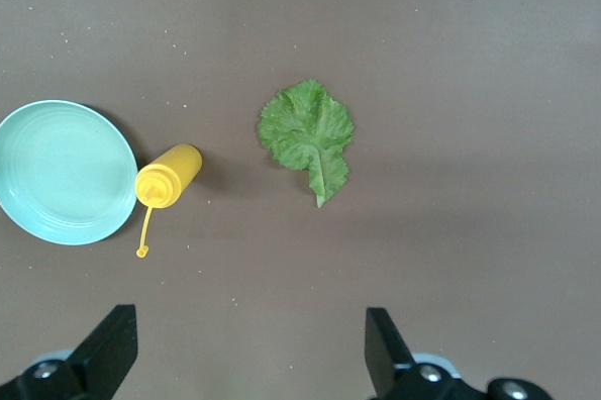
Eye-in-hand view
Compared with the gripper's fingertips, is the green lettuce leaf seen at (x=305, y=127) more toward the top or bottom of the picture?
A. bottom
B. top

B

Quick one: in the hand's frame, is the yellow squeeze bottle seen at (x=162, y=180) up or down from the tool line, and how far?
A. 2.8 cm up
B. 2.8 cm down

A

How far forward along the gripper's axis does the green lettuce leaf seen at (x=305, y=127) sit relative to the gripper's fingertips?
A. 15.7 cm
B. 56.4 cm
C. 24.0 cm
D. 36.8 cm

D

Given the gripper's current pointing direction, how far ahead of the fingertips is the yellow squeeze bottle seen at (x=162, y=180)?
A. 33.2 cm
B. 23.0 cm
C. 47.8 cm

B

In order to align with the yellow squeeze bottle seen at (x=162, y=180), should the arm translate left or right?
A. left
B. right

A

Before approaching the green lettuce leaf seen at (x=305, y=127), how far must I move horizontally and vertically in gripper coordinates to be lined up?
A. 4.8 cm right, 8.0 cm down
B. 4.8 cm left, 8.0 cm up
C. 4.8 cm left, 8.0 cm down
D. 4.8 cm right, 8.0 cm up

D

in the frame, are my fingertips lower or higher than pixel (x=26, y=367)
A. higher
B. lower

A

